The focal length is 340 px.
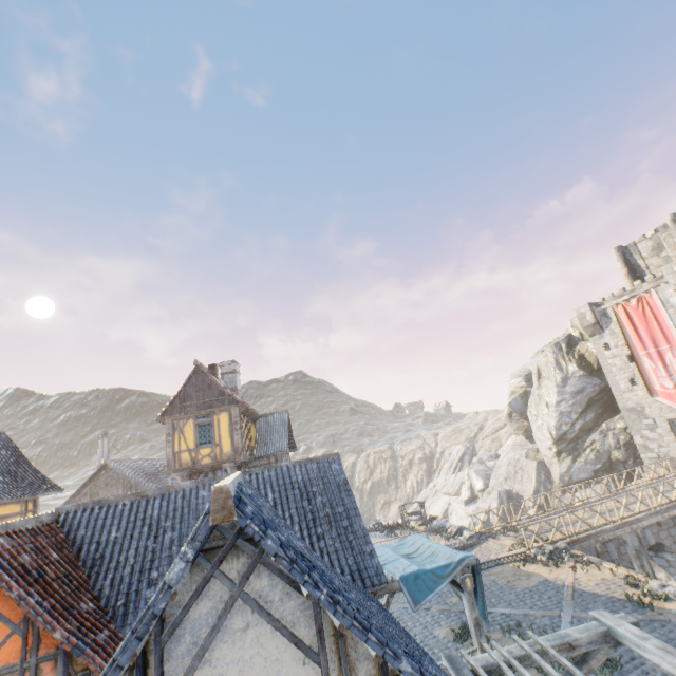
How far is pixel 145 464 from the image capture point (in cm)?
3152

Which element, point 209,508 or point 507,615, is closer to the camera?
point 209,508

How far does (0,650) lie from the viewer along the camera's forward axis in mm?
6062

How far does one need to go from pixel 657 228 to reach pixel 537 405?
20263 millimetres

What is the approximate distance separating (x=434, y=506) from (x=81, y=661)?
52.5 metres

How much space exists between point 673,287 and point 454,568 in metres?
27.8

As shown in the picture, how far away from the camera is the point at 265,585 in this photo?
148 inches

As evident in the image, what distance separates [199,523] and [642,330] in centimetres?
3486

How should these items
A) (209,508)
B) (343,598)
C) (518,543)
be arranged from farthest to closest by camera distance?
(518,543) > (343,598) > (209,508)

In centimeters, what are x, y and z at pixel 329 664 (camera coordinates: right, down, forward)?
(-10, 353, 365)

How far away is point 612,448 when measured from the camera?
1218 inches

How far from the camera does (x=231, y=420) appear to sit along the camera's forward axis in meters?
19.7

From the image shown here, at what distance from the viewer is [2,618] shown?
6.17m

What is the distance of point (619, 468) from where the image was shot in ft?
101

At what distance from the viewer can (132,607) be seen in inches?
284

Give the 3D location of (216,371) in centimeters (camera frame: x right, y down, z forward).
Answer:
(-797, 217, 2209)

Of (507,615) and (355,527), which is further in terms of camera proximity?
(507,615)

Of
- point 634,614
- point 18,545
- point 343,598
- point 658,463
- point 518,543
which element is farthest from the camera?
point 658,463

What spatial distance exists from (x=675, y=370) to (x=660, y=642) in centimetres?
2874

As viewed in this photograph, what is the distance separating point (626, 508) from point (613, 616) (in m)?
17.5

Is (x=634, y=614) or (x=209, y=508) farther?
(x=634, y=614)

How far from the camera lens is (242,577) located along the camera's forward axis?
370 centimetres

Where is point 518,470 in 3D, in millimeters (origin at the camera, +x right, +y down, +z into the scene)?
(22045, 16227, 41375)
